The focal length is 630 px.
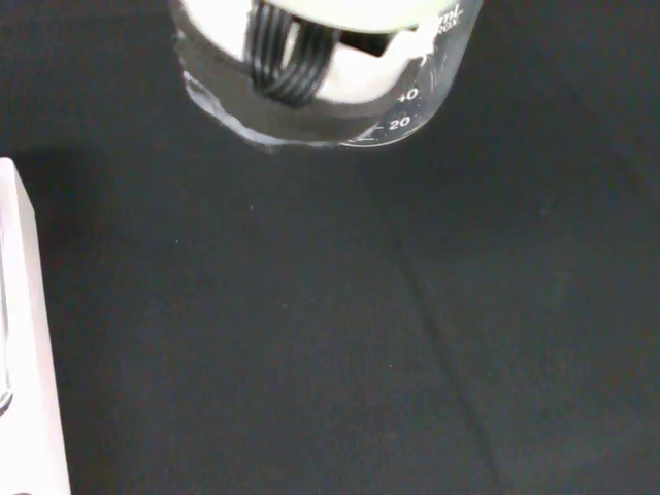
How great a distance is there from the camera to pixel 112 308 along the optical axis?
338mm

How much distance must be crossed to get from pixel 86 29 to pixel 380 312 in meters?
0.29

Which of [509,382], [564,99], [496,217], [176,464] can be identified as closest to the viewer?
[176,464]

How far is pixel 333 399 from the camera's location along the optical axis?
331mm

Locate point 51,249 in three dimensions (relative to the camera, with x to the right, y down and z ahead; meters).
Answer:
(-0.156, 0.000, 0.352)

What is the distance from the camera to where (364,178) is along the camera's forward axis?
1.364ft

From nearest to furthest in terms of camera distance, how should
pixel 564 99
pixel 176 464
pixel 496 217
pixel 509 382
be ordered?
pixel 176 464
pixel 509 382
pixel 496 217
pixel 564 99

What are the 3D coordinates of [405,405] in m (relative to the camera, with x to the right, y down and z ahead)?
(0.039, 0.084, 0.337)

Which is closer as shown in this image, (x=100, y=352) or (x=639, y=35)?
(x=100, y=352)

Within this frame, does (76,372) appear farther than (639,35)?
No

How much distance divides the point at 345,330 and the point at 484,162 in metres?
0.17

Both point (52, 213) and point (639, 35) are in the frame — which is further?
point (639, 35)

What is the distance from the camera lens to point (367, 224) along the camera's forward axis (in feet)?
1.30

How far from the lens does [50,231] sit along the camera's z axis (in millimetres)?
357

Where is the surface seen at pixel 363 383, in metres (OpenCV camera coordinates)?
(0.016, 0.073, 0.339)

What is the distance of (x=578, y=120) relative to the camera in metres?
0.48

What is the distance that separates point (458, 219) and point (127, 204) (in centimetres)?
20.6

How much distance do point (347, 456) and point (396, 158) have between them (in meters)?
0.20

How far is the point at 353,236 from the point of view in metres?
0.39

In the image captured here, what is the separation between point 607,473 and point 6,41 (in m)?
0.46

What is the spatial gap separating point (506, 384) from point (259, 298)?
14.7 cm

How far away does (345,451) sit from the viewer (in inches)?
12.39

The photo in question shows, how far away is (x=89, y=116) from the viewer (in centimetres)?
40.6
